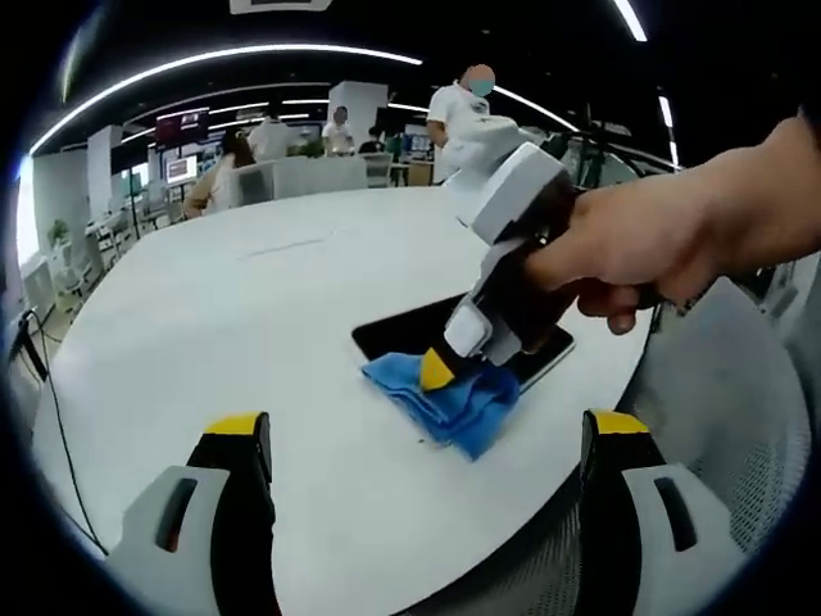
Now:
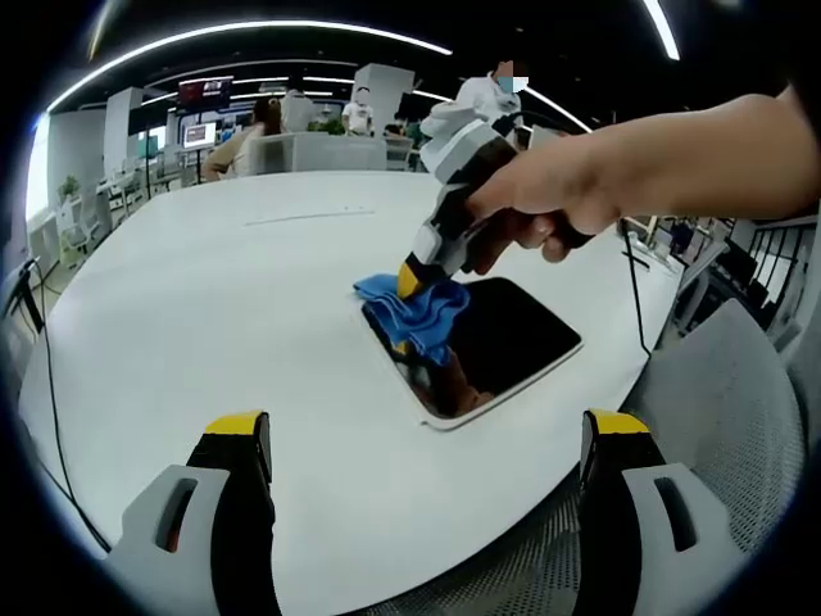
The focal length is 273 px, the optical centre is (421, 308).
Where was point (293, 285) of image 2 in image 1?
[286, 318]
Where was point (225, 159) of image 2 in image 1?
[203, 194]
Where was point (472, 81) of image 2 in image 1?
[445, 89]
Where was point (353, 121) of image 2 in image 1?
[333, 141]
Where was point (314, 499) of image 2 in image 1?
[327, 524]
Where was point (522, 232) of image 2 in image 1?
moved
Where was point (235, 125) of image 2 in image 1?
[215, 155]
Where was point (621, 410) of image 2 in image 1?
[620, 405]
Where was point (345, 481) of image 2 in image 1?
[354, 505]
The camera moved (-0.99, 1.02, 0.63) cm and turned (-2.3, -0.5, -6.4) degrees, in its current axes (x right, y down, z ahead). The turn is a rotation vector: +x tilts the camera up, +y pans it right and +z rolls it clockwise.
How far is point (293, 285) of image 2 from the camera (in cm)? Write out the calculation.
Same point in image 1: (286, 318)
Lens distortion: too large to triangulate
Depth ~ 32.3 cm
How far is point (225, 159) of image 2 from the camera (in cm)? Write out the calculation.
Same point in image 1: (203, 194)
Lens distortion: too large to triangulate
Depth ~ 107.0 cm
